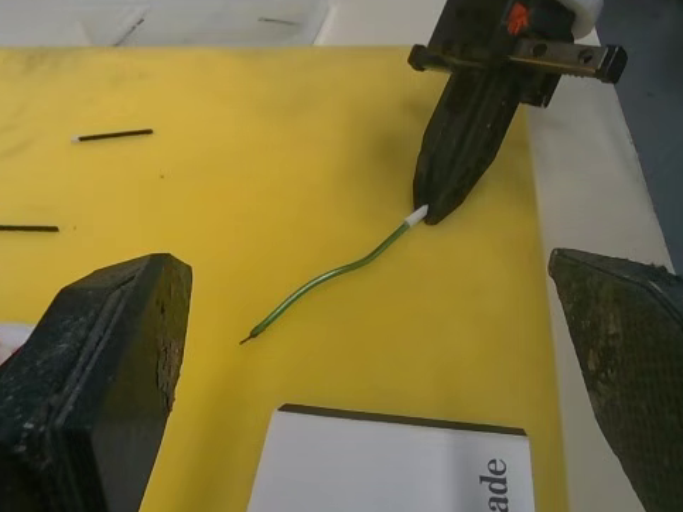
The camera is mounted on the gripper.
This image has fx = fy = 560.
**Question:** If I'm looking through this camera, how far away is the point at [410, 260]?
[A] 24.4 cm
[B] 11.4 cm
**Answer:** A

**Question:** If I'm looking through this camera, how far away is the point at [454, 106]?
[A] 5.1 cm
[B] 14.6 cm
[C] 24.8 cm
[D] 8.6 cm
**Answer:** C

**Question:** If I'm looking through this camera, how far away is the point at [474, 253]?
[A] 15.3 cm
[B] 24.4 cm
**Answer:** B

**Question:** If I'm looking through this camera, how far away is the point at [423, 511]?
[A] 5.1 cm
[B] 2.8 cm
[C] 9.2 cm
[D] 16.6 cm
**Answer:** D

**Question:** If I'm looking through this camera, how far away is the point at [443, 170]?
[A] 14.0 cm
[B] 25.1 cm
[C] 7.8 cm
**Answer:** B

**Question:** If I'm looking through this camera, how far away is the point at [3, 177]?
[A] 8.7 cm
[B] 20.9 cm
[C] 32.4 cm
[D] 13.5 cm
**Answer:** C

